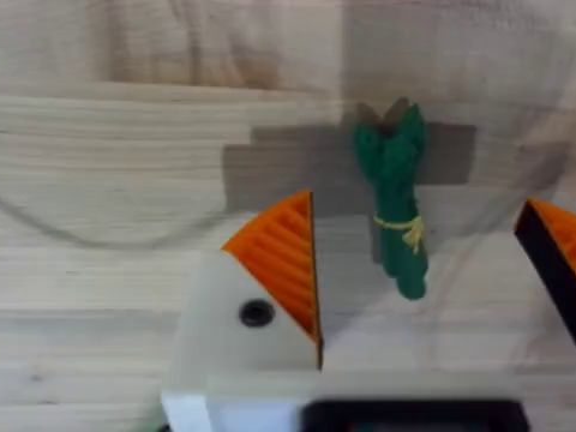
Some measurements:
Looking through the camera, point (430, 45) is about 197 millimeters away.
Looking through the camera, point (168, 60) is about 198 millimeters away.
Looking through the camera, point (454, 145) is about 218 millimeters away.
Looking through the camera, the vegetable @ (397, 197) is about 212 millimeters away.
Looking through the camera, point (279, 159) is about 218 millimeters away.
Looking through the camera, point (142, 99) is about 204 millimeters away.
